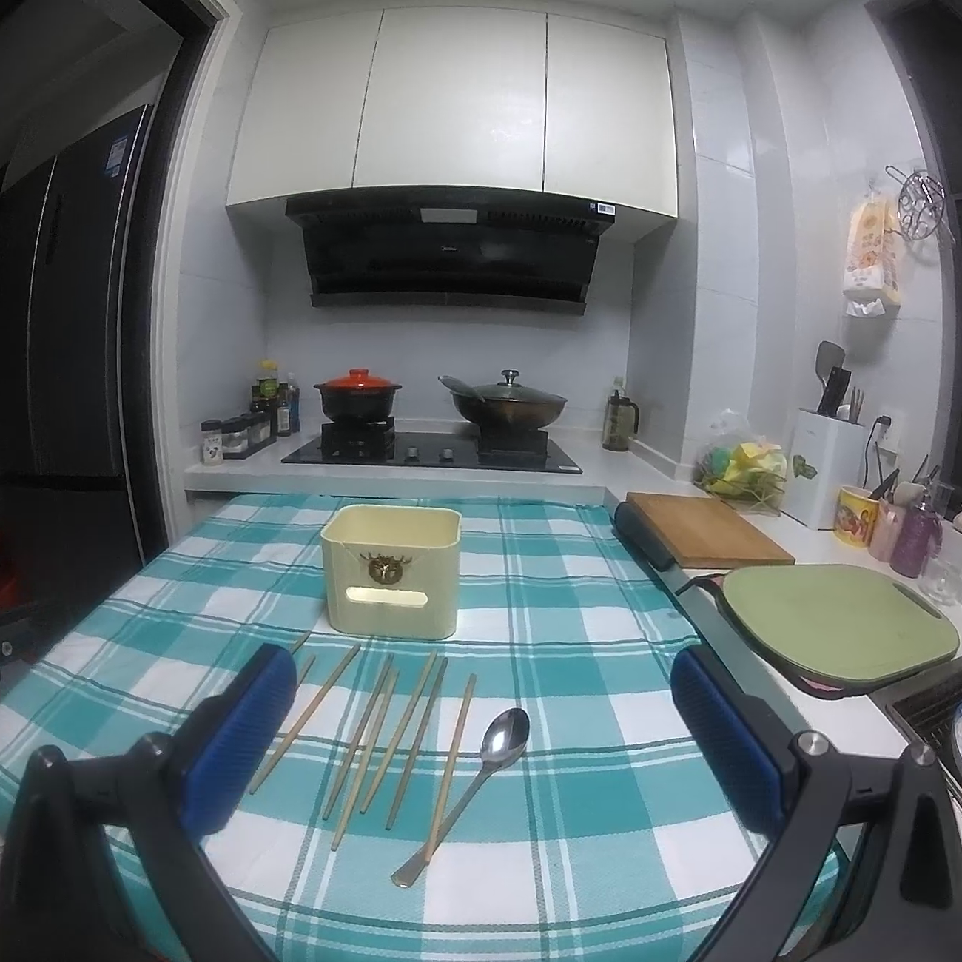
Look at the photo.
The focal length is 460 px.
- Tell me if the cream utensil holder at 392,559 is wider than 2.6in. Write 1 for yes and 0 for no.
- 1
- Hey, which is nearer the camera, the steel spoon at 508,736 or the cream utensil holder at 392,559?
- It's the steel spoon.
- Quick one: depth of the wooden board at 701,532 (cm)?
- Close to 69.6cm.
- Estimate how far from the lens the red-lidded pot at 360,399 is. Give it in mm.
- It's about 1160mm away.
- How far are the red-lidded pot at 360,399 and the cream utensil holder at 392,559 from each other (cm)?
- 78.6cm or so.
